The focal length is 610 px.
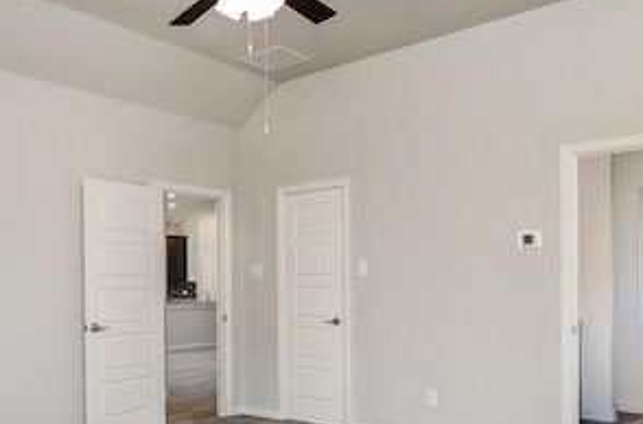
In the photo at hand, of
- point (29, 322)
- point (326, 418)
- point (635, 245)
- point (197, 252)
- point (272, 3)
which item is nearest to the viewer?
point (272, 3)

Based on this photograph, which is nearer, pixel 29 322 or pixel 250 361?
pixel 29 322

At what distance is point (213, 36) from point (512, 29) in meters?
2.13

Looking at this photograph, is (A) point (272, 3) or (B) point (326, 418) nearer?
(A) point (272, 3)

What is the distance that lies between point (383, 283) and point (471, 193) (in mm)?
977

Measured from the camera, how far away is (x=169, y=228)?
11773 millimetres

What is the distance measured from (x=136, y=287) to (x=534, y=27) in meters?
3.55

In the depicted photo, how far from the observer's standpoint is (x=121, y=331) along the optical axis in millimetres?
4856

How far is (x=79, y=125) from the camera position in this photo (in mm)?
4792

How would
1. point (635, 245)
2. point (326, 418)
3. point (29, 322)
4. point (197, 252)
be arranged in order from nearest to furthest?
1. point (29, 322)
2. point (326, 418)
3. point (635, 245)
4. point (197, 252)

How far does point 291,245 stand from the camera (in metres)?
5.83

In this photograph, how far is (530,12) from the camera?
4.80 metres

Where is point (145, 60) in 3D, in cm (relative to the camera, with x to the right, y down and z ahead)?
(-140, -117, 483)

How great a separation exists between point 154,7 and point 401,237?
258cm

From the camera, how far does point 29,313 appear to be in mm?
4263

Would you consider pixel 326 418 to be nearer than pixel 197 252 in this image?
Yes

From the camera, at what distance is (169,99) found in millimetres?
5395

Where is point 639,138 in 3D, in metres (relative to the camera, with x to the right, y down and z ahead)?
(1.94, -0.41, 4.39)

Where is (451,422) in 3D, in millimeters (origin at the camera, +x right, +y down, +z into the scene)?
(977, 1647, 4792)

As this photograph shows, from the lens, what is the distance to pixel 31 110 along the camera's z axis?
446cm

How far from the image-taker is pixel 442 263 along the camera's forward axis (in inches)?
197

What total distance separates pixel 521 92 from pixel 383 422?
2.72 metres

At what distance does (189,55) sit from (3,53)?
1444mm
